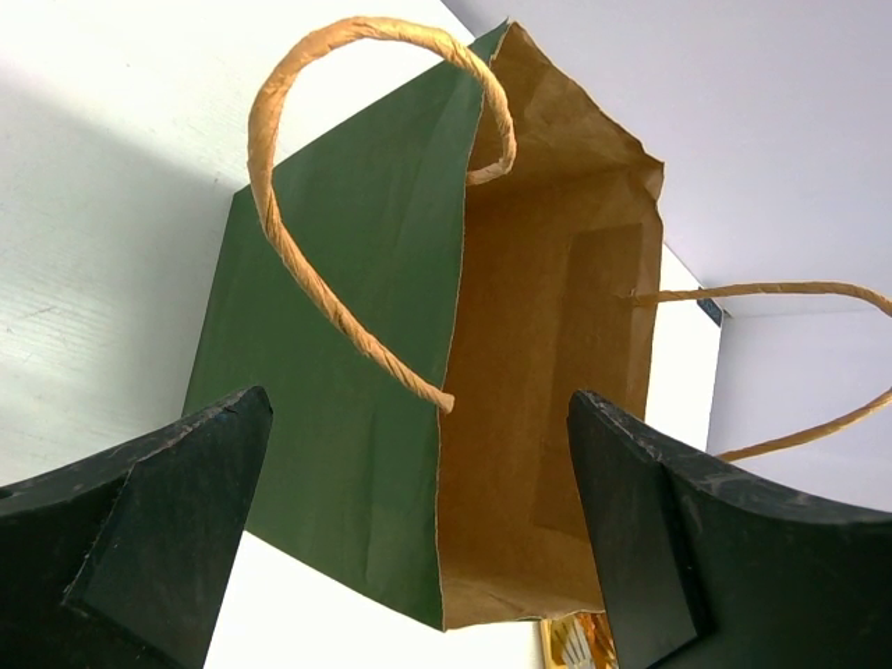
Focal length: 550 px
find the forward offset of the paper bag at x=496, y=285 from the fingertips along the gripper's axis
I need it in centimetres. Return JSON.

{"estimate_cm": 15}

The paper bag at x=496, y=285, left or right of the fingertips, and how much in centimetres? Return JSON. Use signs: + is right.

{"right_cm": 4}

